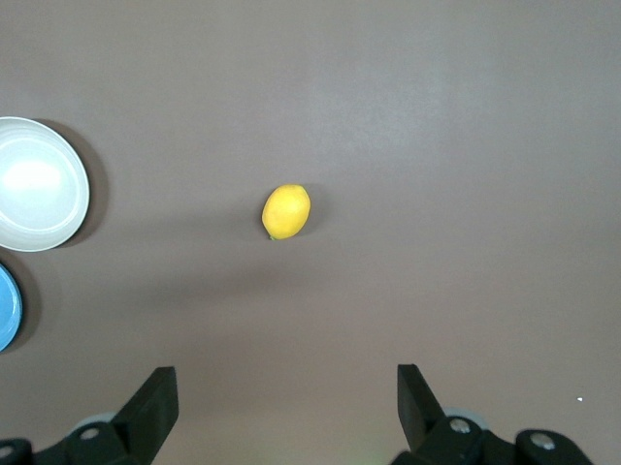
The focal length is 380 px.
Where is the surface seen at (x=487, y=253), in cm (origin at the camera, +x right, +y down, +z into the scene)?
(27.7, 3.1, 59.4)

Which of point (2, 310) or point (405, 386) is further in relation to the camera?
point (2, 310)

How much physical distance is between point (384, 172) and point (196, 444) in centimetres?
56.8

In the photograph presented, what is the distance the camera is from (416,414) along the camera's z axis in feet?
0.395

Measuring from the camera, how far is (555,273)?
23.63 inches

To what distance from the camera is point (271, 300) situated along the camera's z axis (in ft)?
1.997

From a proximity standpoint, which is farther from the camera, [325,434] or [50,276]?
[325,434]

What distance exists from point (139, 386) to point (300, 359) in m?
0.281

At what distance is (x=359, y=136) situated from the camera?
1.834 feet

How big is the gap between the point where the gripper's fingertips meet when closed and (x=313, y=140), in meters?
0.444

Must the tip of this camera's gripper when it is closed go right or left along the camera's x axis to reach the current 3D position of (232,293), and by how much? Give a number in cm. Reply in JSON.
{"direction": "left", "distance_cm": 11.9}

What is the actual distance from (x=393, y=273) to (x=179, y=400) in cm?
42.4

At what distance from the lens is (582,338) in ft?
2.041

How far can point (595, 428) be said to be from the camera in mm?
654

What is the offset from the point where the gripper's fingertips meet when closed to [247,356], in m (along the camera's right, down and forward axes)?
(-0.098, 0.145, 0.463)

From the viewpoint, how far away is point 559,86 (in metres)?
0.545

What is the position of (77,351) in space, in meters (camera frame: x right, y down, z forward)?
(-0.396, 0.197, 0.625)

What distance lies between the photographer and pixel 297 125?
0.556 metres

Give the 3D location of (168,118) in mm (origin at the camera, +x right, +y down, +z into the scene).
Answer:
(-214, -171, 554)

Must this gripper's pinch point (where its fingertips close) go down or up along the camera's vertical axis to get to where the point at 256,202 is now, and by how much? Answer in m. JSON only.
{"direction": "up", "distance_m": 0.108}

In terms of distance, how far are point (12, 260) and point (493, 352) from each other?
0.800 metres

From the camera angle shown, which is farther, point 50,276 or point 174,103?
point 50,276

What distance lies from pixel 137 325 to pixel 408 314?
44.7 cm

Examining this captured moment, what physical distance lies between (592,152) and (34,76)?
32.92 inches

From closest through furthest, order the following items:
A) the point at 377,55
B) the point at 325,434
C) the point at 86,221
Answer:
the point at 377,55 → the point at 86,221 → the point at 325,434

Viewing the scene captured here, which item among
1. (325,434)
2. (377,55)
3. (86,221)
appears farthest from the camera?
(325,434)

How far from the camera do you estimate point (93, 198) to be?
22.67 inches
